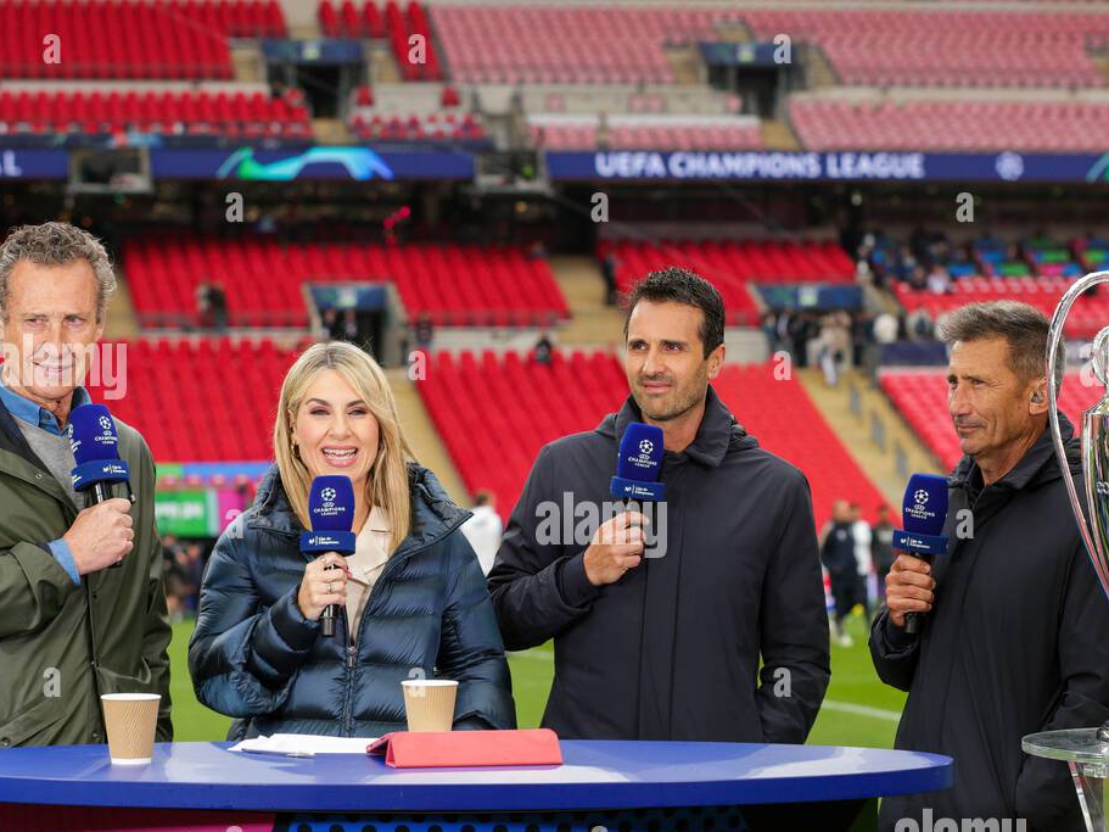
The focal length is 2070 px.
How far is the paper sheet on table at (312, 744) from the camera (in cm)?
368.6
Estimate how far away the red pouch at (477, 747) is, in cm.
344.1
